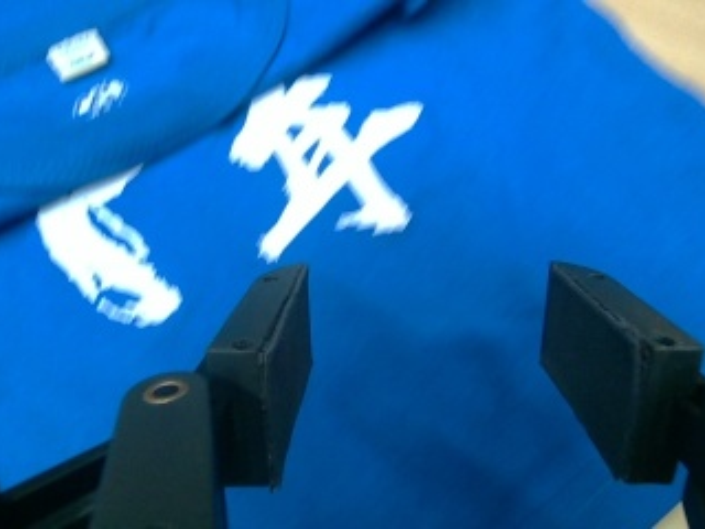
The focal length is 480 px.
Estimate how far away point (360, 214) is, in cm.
13.7
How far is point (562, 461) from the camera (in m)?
0.101
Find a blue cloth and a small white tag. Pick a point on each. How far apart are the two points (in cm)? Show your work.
Blue cloth: at (556, 159), depth ~ 14.6 cm
Small white tag: at (80, 54), depth ~ 15.0 cm
Gap in the image plane ~ 15.2 cm
Depth gap = 15.0 - 14.6 = 0.4 cm
Distance = sqrt(gap in the image plane**2 + depth gap**2) = sqrt(15.2**2 + 0.4**2) = 15.2 cm
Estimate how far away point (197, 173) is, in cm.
14.0
